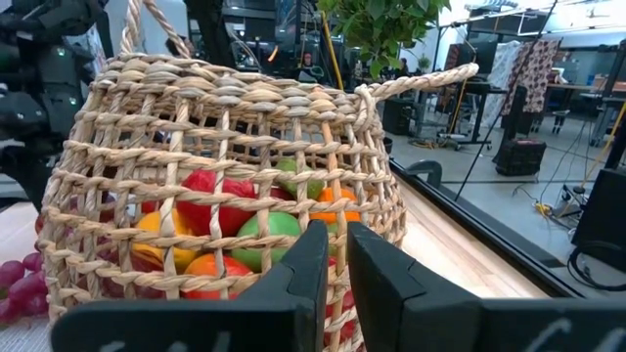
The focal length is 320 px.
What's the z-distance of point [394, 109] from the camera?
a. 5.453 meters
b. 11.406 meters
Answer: a. 5.453 meters
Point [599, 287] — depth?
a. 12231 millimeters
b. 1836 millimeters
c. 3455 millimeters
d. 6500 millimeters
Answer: b. 1836 millimeters
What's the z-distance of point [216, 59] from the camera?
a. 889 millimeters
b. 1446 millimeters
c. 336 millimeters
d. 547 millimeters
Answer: d. 547 millimeters
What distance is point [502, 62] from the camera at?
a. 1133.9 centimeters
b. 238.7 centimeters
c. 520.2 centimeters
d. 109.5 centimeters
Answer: c. 520.2 centimeters
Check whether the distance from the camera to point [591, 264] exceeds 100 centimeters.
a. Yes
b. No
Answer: a. Yes
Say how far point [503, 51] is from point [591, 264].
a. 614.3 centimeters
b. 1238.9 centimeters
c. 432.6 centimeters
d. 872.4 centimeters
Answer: c. 432.6 centimeters
